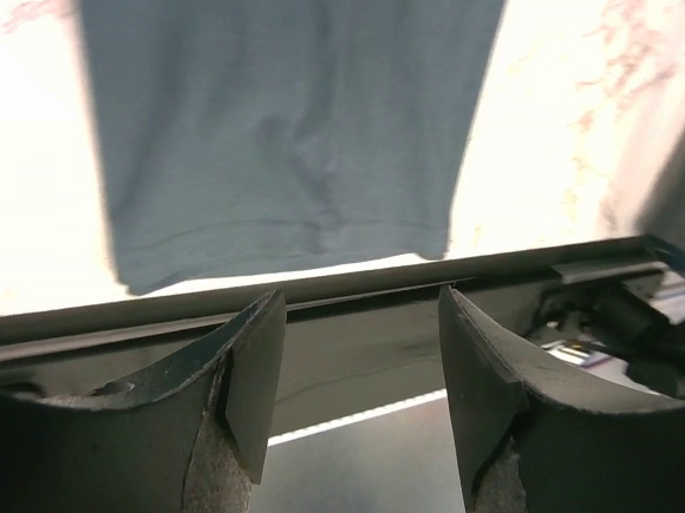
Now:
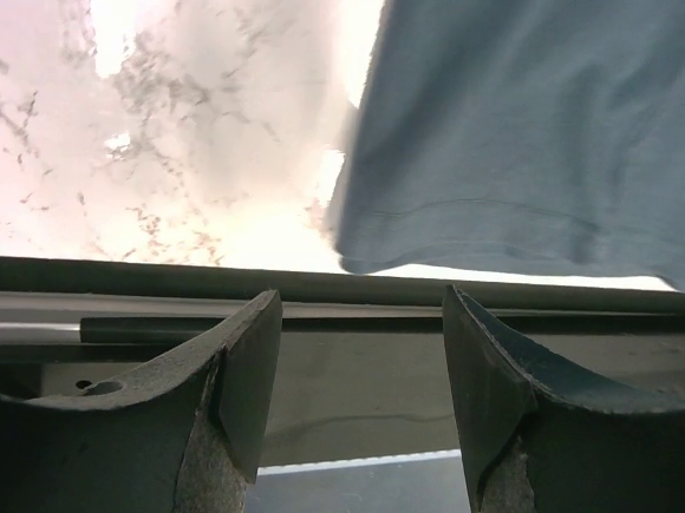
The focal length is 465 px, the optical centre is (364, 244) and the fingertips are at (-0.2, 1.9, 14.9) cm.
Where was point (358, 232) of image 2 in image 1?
[124, 265]
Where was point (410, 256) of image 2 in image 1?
[182, 274]
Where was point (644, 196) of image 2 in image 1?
[367, 195]
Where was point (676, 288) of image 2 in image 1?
[429, 258]
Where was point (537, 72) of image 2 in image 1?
[224, 129]
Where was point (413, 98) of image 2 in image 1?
[131, 164]
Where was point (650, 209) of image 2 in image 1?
[377, 203]
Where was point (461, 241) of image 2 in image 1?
[224, 255]
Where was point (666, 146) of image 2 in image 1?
[363, 159]
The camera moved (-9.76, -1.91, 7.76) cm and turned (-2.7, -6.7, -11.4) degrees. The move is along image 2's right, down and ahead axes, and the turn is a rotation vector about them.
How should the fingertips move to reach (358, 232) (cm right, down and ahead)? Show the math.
Match in image 1: (124, 265)
Lens distortion: small
Corrected for the turn = (124, 265) rotated by (2.7, 6.7, 11.4) degrees = (191, 202)
Parallax in x = 191 − 358 = -167 px
Pixels from centre = 191 − 364 = -173 px
Depth = (focal length × move right − pixels from centre × move ahead) / parallax = (465 × (-9.76) − (-173) × 7.76) / (-167) = (-4538.4 − (-1342.48)) / (-167) = -3195.92 / (-167) = 19.1 cm
Right of the camera = (x − centre x) × depth / focal length = (358 − 364) × 19.1 / 465 = -0.2 cm
Down from the camera = (y − centre y) × depth / focal length = (232 − 244) × 19.1 / 465 = -0.5 cm
From the fingertips = (right, down, depth) − fingertips = (-0.2, -0.5, 19.1) − (-0.2, 1.9, 14.9) = (0.0, -2.4, 4.2) cm
Between the fingers? no
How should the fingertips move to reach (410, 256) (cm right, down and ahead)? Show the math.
Match in image 1: (182, 274)
Lens distortion: small
Corrected for the turn = (182, 274) rotated by (2.7, 6.7, 11.4) degrees = (242, 222)
Parallax in x = 242 − 410 = -168 px
Pixels from centre = 242 − 364 = -122 px
Depth = (focal length × move right − pixels from centre × move ahead) / parallax = (465 × (-9.76) − (-122) × 7.76) / (-168) = (-4538.4 − (-946.72)) / (-168) = -3591.68 / (-168) = 21.4 cm
Right of the camera = (x − centre x) × depth / focal length = (410 − 364) × 21.4 / 465 = 2.1 cm
Down from the camera = (y − centre y) × depth / focal length = (256 − 244) × 21.4 / 465 = 0.6 cm
From the fingertips = (right, down, depth) − fingertips = (2.1, 0.6, 21.4) − (-0.2, 1.9, 14.9) = (2.3, -1.3, 6.5) cm
Between the fingers? no
